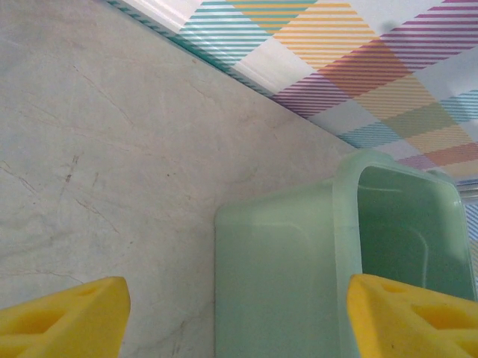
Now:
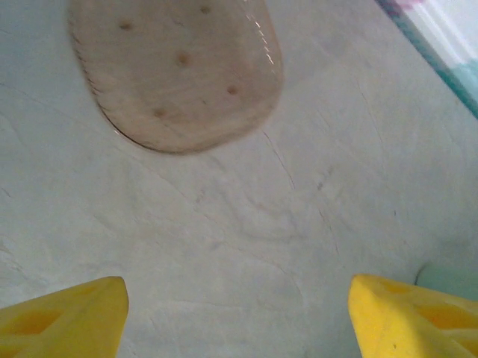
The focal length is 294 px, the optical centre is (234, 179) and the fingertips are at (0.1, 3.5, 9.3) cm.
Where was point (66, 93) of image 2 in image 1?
out of view
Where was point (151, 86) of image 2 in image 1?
out of view
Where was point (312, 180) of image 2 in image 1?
[55, 175]
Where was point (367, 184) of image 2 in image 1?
[125, 159]
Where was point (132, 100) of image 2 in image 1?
out of view
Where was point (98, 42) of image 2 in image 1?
out of view
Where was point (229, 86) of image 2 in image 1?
out of view
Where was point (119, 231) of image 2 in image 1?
out of view
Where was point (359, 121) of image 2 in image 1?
[91, 103]
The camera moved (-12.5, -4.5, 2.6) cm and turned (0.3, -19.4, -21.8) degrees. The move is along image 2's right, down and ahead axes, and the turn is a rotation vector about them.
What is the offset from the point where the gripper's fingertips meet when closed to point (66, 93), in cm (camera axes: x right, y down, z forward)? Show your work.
In image 1: out of view, so can't triangulate
Depth by eye ≈ 19.9 cm
Right of the camera ≈ -11.5 cm
Down from the camera ≈ -5.9 cm
From the fingertips = (right, down, depth) − fingertips = (-11.5, -5.9, 19.9) − (0.1, 3.5, 9.3) = (-11.6, -9.4, 10.6) cm
Would the fingertips close on that exact spot? no
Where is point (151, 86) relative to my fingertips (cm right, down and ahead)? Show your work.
In image 1: out of view, so can't triangulate
Depth by eye ≈ 21.8 cm
Right of the camera = (x − centre x) × depth / focal length = (151 − 234) × 21.8 / 294 = -6.2 cm
Down from the camera = (y − centre y) × depth / focal length = (86 − 179) × 21.8 / 294 = -6.9 cm
From the fingertips = (right, down, depth) − fingertips = (-6.2, -6.9, 21.8) − (0.1, 3.5, 9.3) = (-6.3, -10.4, 12.5) cm
Would the fingertips close on that exact spot? no
